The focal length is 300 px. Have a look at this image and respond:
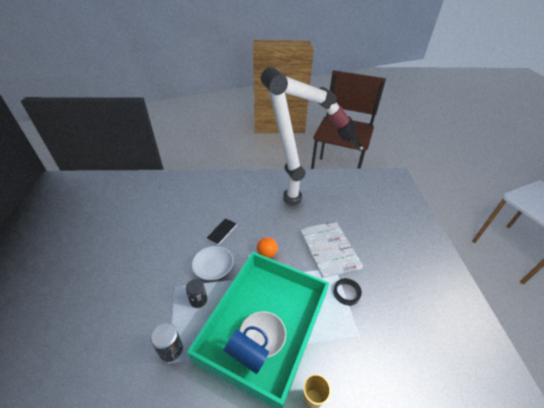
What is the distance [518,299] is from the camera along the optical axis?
1927 millimetres

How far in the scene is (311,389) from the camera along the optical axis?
2.848 feet

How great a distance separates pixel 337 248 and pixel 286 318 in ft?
1.195

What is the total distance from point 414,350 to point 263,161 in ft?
7.362

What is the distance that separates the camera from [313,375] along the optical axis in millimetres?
815

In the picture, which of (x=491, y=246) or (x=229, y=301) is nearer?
(x=229, y=301)

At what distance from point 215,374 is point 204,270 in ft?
1.223

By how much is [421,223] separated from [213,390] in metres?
1.067

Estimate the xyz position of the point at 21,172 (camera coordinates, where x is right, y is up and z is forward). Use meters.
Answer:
(-1.179, 0.146, 1.429)

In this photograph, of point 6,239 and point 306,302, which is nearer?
point 306,302

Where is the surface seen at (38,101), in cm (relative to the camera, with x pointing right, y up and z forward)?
(-140.1, 61.5, 182.3)

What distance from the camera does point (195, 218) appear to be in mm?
1357

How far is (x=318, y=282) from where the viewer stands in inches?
41.64

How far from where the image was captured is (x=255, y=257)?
3.722 feet

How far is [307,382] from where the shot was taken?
0.817 metres

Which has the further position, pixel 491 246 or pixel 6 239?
pixel 491 246

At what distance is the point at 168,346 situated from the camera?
851 mm
